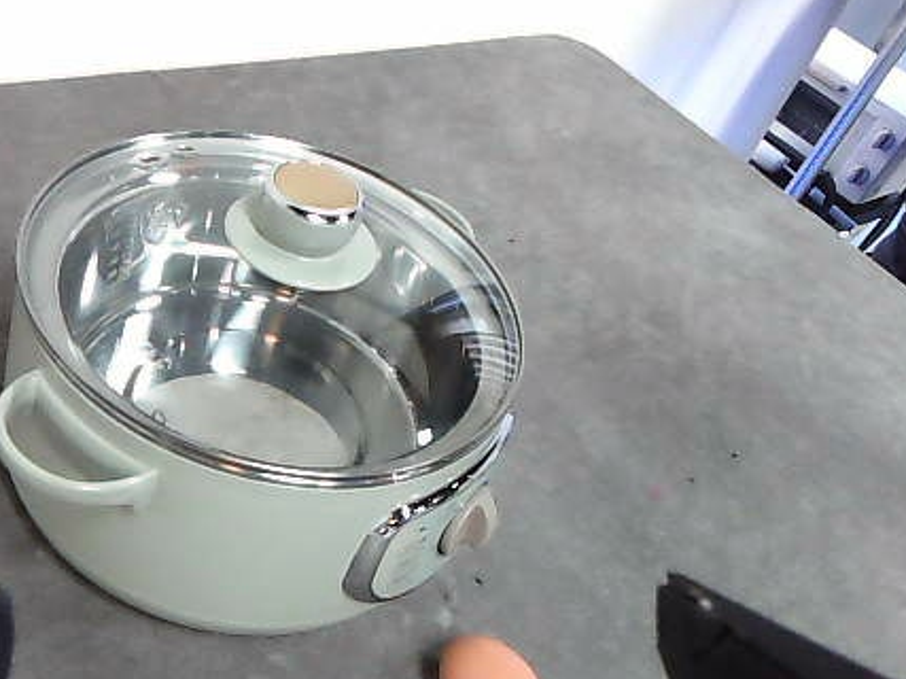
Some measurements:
Prompt: Given the gripper's current pointing direction, how far ahead of the fingertips is the lid?
Response: About 42.6 centimetres.

Prompt: Fingertips to the pot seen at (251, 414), what's the distance?
Response: About 43.5 centimetres.

Prompt: How far should the hand move laterally to line up with the knob seen at (474, 523)?
Response: Right 6.4 centimetres.

Prompt: fingertips to the knob seen at (474, 523), forward component along the tool axis only?
Response: About 28.3 centimetres.

Prompt: How far do the fingertips need to slide left or right to match up with the lid?
Response: Left 2.7 centimetres.

